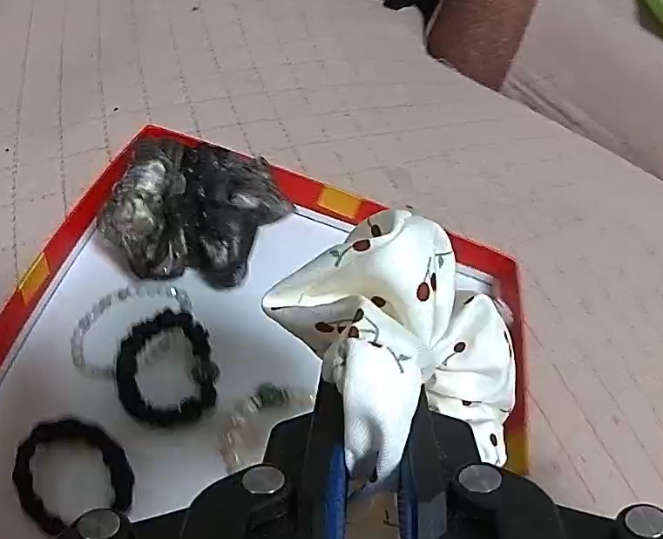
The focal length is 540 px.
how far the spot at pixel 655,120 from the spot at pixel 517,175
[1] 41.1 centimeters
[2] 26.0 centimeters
[2] 26.0 centimeters
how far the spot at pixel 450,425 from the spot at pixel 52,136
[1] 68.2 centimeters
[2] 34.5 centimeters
[2] 34.5 centimeters
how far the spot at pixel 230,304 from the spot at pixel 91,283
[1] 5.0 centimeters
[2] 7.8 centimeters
[2] 7.8 centimeters
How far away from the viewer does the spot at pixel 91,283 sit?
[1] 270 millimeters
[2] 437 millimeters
[1] 270 millimeters
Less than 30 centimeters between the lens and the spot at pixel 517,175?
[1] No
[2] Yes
[1] No
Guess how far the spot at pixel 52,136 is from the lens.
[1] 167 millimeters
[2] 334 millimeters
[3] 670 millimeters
[2] 334 millimeters
